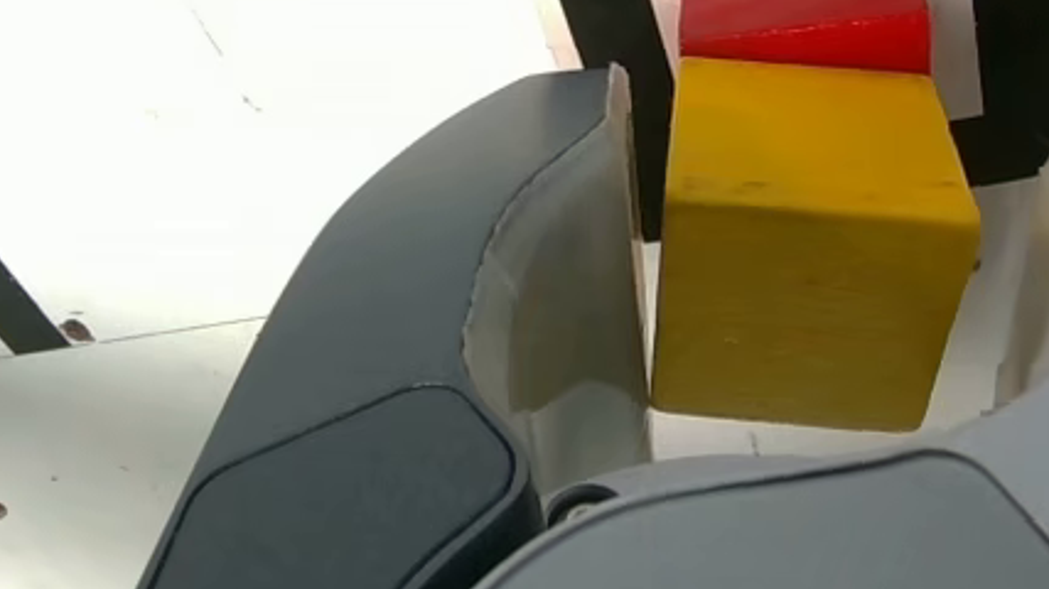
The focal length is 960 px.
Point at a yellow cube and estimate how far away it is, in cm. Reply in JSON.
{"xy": [819, 209], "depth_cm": 11.8}
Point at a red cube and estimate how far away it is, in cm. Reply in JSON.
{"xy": [831, 1], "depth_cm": 15.6}
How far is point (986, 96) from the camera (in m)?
0.198
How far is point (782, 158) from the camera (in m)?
0.127
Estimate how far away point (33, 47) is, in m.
0.214
